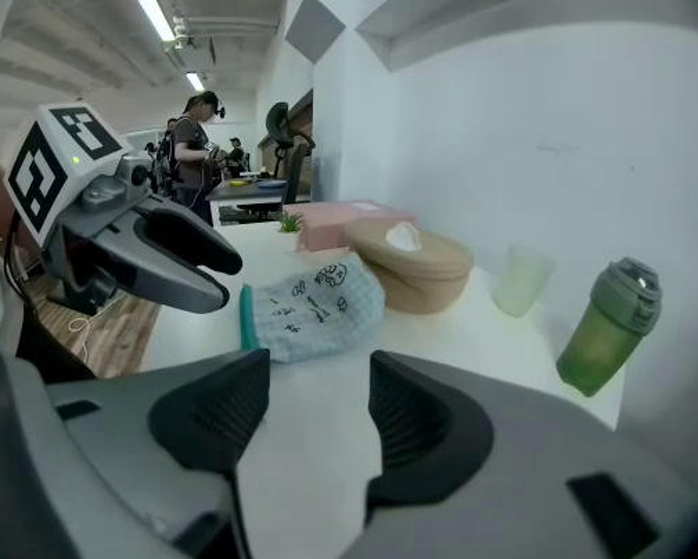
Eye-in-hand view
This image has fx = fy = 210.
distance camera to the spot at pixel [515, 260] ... 293 millimetres.
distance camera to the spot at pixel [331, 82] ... 620 millimetres.
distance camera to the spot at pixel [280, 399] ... 176 millimetres.
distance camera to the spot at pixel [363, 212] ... 552 millimetres.
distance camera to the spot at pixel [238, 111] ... 3389 millimetres.
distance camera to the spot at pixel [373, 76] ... 563 millimetres.
